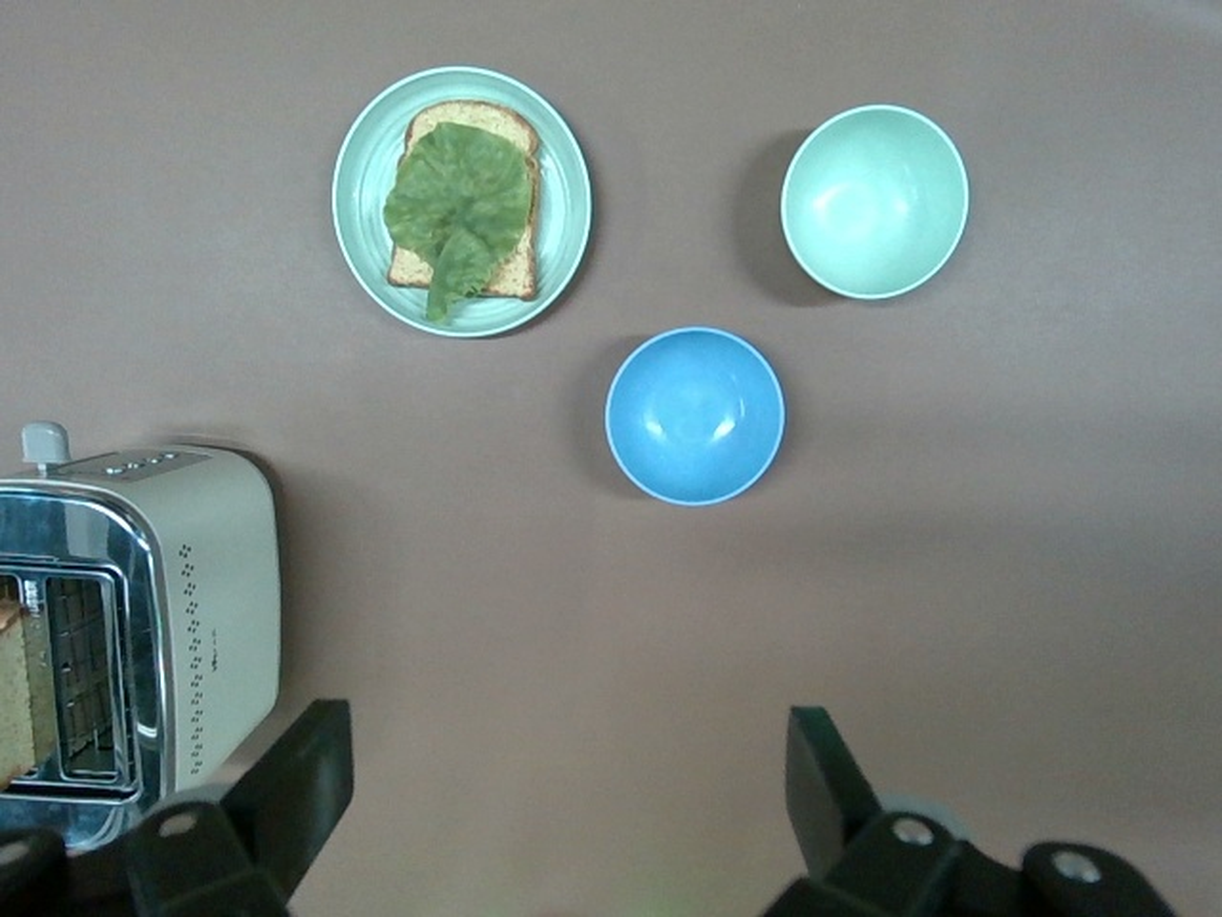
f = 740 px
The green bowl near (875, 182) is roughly 13.5 cm across.
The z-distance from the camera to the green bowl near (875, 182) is 57.1 cm.
